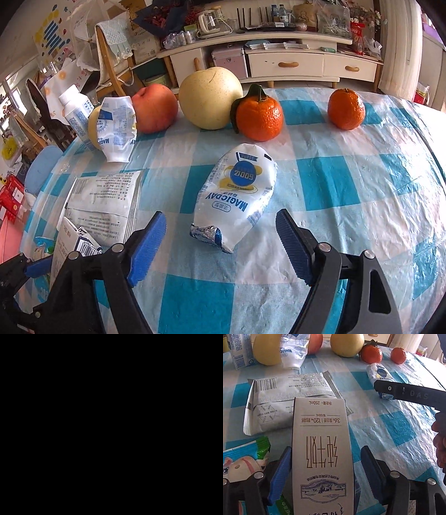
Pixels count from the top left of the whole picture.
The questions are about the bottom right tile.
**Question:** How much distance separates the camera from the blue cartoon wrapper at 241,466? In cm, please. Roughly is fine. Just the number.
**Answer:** 9

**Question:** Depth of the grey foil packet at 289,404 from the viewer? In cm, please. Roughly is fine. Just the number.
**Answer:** 16

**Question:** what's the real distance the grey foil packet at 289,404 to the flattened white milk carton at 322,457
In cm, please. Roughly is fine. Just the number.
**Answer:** 9

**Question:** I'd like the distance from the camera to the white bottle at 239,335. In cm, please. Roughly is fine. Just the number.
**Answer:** 15

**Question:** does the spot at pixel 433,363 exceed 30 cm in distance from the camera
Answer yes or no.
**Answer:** Yes.

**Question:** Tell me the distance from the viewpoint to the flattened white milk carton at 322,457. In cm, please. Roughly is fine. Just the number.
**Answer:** 11

